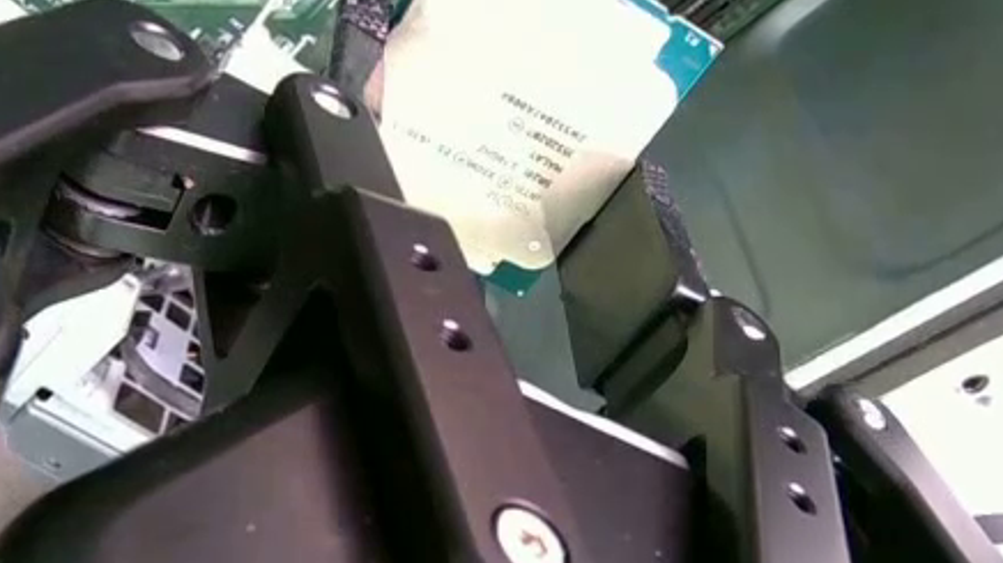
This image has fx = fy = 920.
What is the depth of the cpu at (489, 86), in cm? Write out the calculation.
Actual span ≈ 4.0 cm
Edges: (392, 24), (624, 173)
Span in pixels = sqrt((624 - 392)^2 + (173 - 24)^2) = 276 px
Distance from the camera = focal length * actual span / span in pixels = 920 * 4.0 / 276 = 13.3 cm
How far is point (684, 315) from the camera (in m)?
0.117
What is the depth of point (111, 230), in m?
0.097
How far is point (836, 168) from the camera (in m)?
0.236
